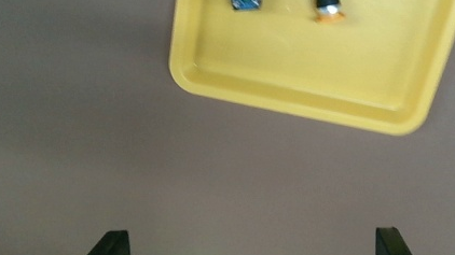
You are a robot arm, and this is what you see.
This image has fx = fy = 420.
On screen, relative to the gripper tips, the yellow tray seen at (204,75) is higher.
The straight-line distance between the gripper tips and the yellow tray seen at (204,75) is 40.2 cm.
